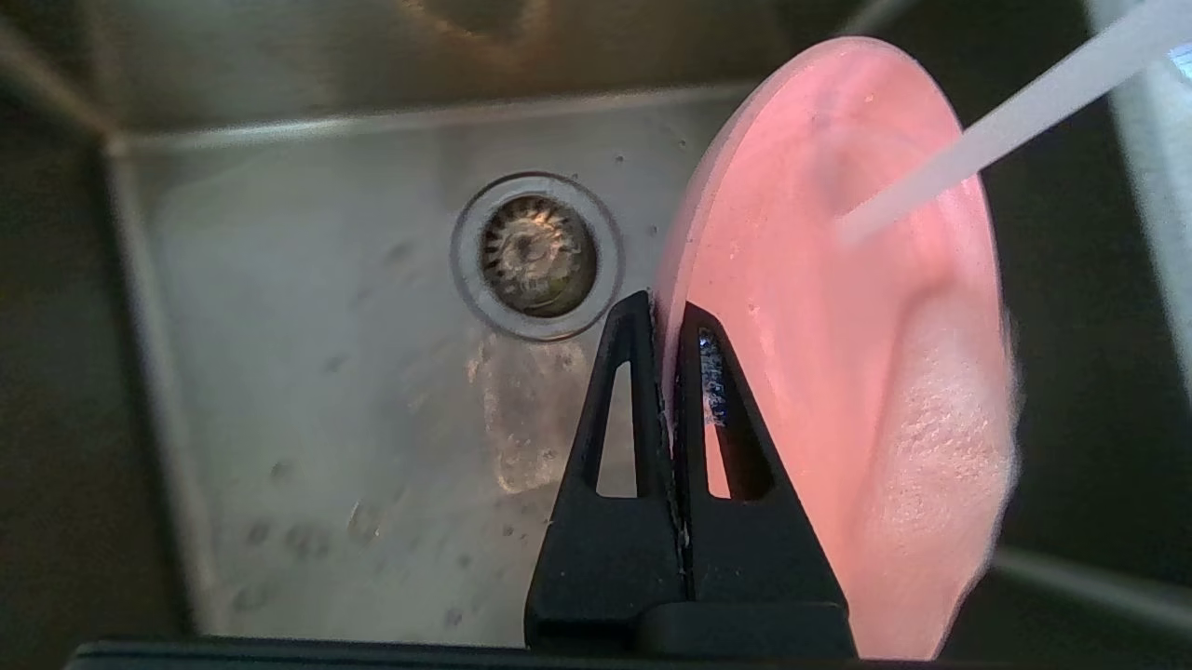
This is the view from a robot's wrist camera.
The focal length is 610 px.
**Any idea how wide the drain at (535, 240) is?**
I'd say 120 millimeters.

